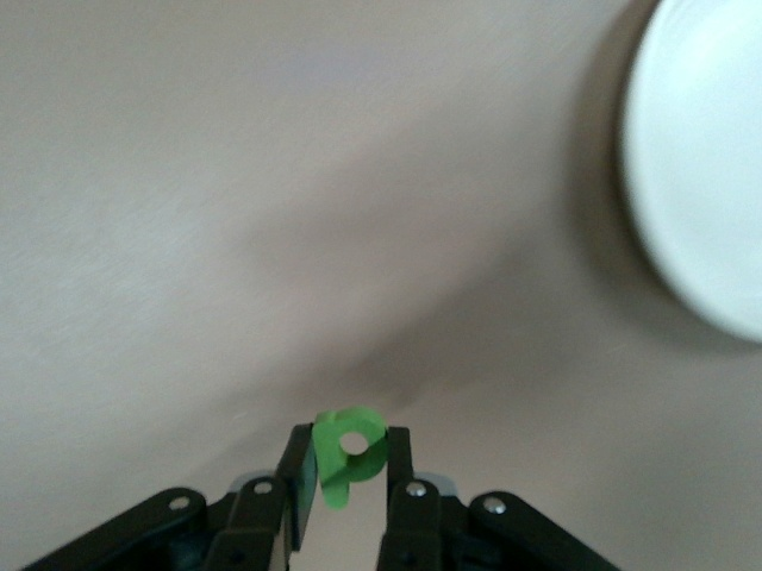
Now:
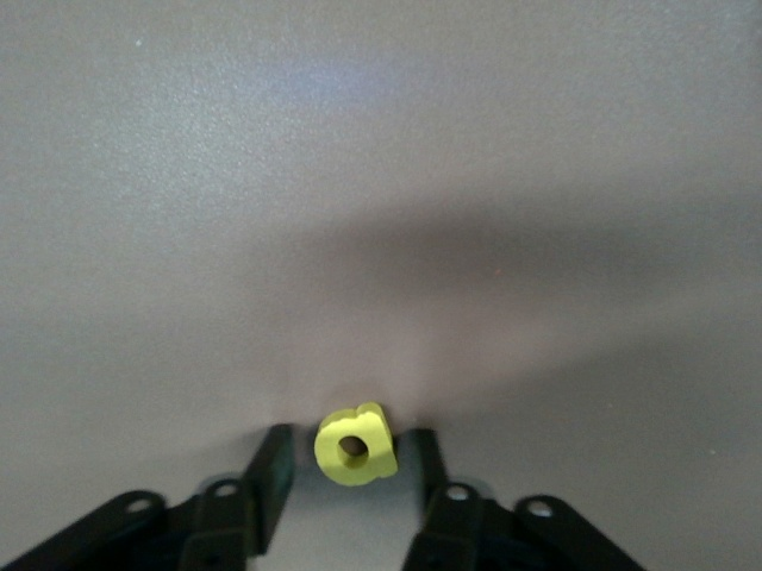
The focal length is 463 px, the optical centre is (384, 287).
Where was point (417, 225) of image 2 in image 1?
[444, 447]
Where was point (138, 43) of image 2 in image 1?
[244, 411]
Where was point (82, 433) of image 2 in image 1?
out of view
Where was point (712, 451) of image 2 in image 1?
[657, 499]
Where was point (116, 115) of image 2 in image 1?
[242, 456]
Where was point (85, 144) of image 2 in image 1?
[227, 479]
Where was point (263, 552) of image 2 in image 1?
on the gripper
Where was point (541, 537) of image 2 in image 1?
on the gripper
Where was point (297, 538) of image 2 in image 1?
out of view
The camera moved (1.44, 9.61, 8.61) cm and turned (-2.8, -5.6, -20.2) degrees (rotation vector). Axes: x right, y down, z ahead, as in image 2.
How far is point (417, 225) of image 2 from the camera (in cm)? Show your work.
In image 1: (444, 447)
Lens distortion: small
Corrected for the turn = (444, 447) rotated by (2.8, 5.6, 20.2) degrees = (433, 443)
Disparity in y = 443 - 225 = 218 px
Pixels from centre = 443 - 287 = 156 px
Depth = (focal length * move down - pixels from centre * move ahead) / disparity = (463 * 9.61 - 156 * 8.61) / 218 = (4449.43 - 1343.16) / 218 = 3106.27 / 218 = 14.2 cm
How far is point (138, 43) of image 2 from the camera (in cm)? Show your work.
In image 1: (244, 411)
Lens distortion: small
Corrected for the turn = (244, 411) rotated by (2.8, 5.6, 20.2) degrees = (264, 338)
Disparity in y = 338 - 43 = 295 px
Pixels from centre = 338 - 287 = 51 px
Depth = (focal length * move down - pixels from centre * move ahead) / disparity = (463 * 9.61 - 51 * 8.61) / 295 = (4449.43 - 439.11) / 295 = 4010.32 / 295 = 13.6 cm
